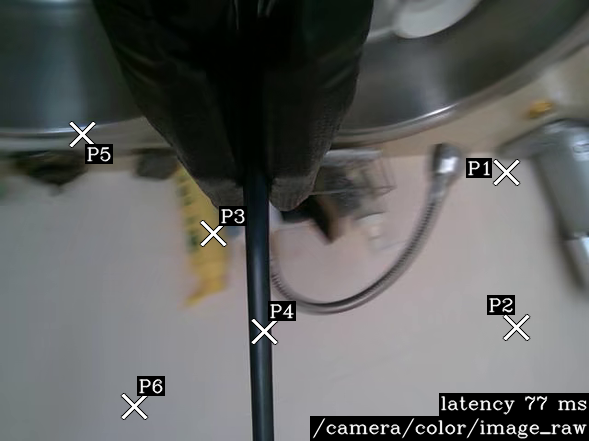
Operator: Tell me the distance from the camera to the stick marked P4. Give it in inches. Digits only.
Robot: 3.2
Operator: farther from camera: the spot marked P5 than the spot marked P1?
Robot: No.
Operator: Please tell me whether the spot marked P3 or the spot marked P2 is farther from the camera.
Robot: spot marked P2
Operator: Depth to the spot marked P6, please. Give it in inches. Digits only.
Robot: 16.8
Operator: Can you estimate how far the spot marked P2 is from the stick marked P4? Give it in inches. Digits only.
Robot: 35.7
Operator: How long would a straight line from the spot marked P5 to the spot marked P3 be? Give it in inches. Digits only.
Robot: 7.1
